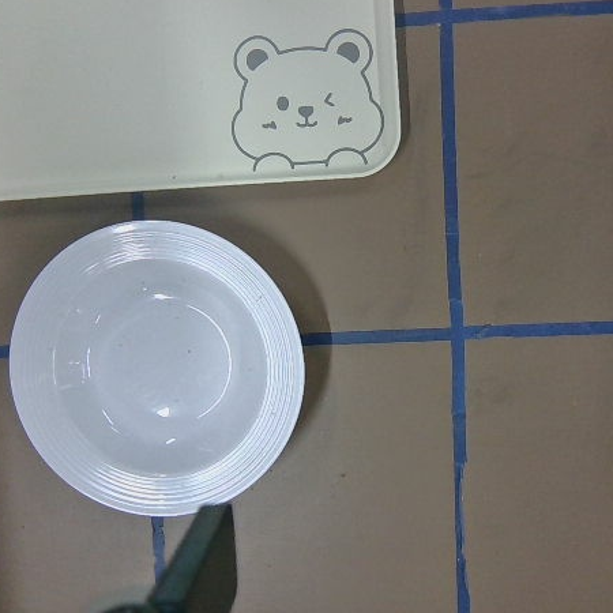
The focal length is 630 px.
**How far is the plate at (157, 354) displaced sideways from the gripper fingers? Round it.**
It comes to 7 inches left.

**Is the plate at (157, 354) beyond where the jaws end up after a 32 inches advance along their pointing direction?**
no

